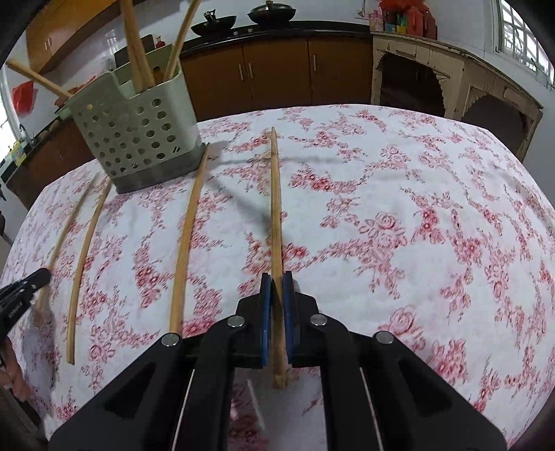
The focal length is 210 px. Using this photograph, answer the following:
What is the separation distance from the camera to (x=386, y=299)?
11.5 centimetres

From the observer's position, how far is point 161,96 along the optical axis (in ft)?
0.487

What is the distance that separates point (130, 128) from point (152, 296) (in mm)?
160

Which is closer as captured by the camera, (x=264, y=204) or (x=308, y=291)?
(x=308, y=291)

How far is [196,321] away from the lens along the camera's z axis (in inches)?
4.66

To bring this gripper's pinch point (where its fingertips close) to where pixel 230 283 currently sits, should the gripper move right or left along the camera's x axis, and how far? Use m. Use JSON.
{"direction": "left", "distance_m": 0.031}

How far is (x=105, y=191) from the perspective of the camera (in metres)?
0.227

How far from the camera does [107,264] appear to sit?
5.96 inches

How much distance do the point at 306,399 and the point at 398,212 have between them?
0.151m

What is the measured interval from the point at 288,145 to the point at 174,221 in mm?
147

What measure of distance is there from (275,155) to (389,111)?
0.770 ft

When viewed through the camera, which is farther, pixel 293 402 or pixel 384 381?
pixel 293 402

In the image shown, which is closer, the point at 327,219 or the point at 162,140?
the point at 327,219

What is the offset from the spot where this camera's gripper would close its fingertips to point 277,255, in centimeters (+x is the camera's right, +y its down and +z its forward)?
(-0.1, -1.7, 1.1)

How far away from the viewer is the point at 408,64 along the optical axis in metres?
0.867

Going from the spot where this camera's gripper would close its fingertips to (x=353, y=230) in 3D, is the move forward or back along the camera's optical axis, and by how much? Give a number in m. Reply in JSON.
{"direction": "forward", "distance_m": 0.021}

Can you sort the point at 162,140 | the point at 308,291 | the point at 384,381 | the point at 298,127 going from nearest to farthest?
the point at 384,381 < the point at 308,291 < the point at 162,140 < the point at 298,127

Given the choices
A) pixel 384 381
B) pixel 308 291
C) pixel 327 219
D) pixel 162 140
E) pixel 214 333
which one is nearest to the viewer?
pixel 384 381

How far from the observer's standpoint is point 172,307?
123 millimetres

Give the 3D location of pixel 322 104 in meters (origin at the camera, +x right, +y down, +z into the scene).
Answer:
(0.298, -0.794, 1.220)

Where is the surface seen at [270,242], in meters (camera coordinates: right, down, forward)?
(-0.005, 0.012, 0.151)

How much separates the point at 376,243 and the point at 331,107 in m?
0.257

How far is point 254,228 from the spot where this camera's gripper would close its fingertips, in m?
0.050

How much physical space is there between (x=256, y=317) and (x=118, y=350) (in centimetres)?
12.0

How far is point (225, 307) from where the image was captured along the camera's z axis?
12.4cm

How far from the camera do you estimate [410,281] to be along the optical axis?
0.393ft

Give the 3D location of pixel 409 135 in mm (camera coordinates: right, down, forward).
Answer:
(184, -126, 238)
